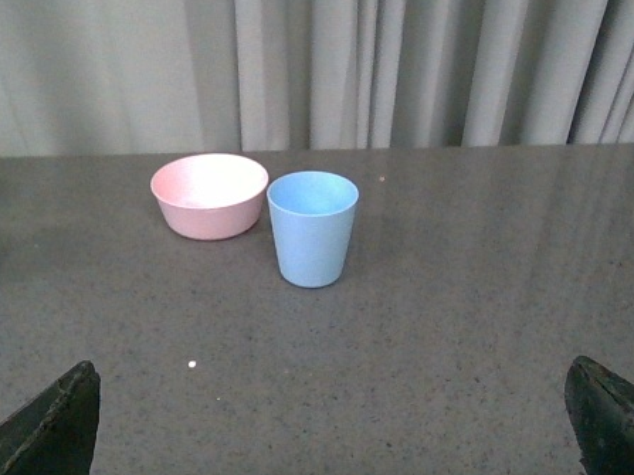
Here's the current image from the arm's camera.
Depth estimate for pixel x=206, y=410, please. -> Around 15.0 in.
How far away does pixel x=346, y=379 sit from the point where this was shot? -> It's about 16.1 in away.
Depth to pixel x=0, y=443, please. -> Approximately 2.9 in.
